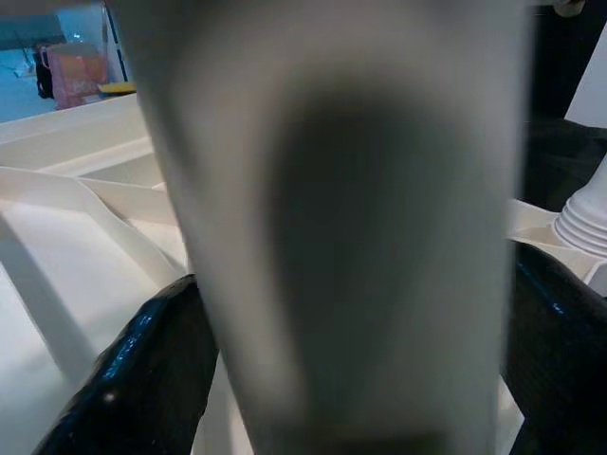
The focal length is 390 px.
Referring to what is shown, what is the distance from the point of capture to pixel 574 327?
0.065 meters

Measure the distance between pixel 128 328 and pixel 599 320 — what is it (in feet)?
0.268

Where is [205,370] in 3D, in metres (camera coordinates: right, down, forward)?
(-0.021, 0.032, 0.082)

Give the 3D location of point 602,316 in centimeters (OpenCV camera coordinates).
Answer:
(5.0, 1.6, 6.4)

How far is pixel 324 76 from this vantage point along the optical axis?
0.243ft

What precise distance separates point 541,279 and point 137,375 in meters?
0.074

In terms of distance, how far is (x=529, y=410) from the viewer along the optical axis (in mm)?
72

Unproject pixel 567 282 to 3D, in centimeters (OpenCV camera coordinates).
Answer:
(4.9, 1.1, 7.1)

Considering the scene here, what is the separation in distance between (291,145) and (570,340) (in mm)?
59

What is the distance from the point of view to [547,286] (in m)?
0.071

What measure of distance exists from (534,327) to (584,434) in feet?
0.057

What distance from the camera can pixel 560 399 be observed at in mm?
63

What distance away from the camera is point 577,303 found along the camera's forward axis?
0.067m

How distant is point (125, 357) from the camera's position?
6.2cm

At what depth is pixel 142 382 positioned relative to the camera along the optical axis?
0.207 ft

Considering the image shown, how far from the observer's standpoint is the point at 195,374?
80 millimetres
